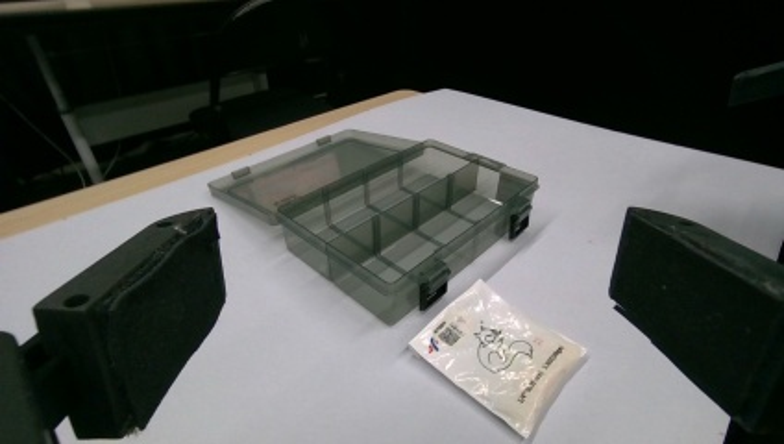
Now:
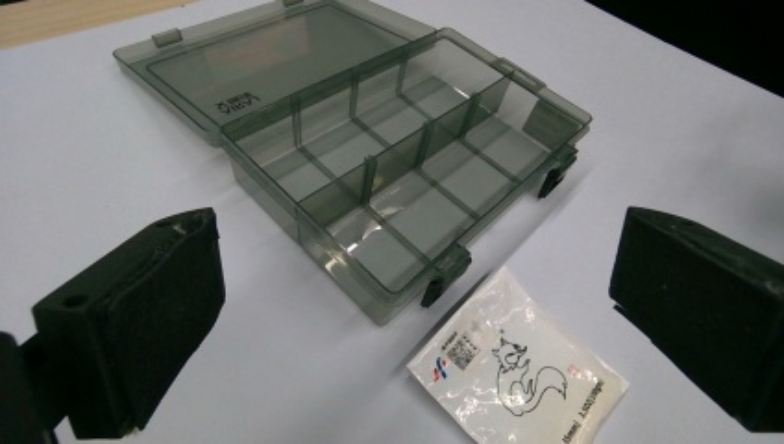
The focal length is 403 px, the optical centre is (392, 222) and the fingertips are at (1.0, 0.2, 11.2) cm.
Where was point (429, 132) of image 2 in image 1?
[417, 202]
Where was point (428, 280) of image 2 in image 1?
[418, 282]
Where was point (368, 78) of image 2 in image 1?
[376, 177]
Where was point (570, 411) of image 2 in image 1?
[535, 365]
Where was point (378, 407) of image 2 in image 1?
[389, 375]
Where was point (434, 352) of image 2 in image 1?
[428, 335]
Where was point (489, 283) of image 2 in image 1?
[469, 291]
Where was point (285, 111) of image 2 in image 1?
[319, 199]
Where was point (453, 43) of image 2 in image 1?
[436, 149]
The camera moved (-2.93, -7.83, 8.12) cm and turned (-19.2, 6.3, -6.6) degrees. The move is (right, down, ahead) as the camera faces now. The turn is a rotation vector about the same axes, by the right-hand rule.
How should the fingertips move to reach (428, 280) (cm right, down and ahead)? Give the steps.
Match in image 1: (418, 282)
Lens distortion: small
Corrected for the turn = (418, 282) rotated by (19.2, -6.3, 6.6) degrees = (374, 146)
Disparity in y = 146 - 280 = -134 px
Pixels from centre = 146 - 222 = -76 px
Depth = (focal length × move down - pixels from centre × move ahead) / disparity = (403 × (-7.83) - (-76) × 8.12) / (-134) = (-3155.49 - (-617.12)) / (-134) = -2538.37 / (-134) = 18.9 cm
Right of the camera = (x - centre x) × depth / focal length = (428 - 392) × 18.9 / 403 = 1.7 cm
Down from the camera = (y - centre y) × depth / focal length = (280 - 222) × 18.9 / 403 = 2.7 cm
From the fingertips = (right, down, depth) - fingertips = (1.7, 2.7, 18.9) - (1.0, 0.2, 11.2) = (0.7, 2.5, 7.7) cm
Between the fingers? no
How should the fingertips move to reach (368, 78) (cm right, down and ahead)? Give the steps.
Match in image 1: (376, 177)
Lens distortion: small
Corrected for the turn = (376, 177) rotated by (19.2, -6.3, 6.6) degrees = (341, 23)
Disparity in y = 23 - 78 = -55 px
Pixels from centre = 23 - 222 = -199 px
Depth = (focal length × move down - pixels from centre × move ahead) / disparity = (403 × (-7.83) - (-199) × 8.12) / (-55) = (-3155.49 - (-1615.88)) / (-55) = -1539.61 / (-55) = 28.0 cm
Right of the camera = (x - centre x) × depth / focal length = (368 - 392) × 28.0 / 403 = -1.7 cm
Down from the camera = (y - centre y) × depth / focal length = (78 - 222) × 28.0 / 403 = -10.0 cm
From the fingertips = (right, down, depth) - fingertips = (-1.7, -10.0, 28.0) - (1.0, 0.2, 11.2) = (-2.7, -10.2, 16.8) cm
Between the fingers? no
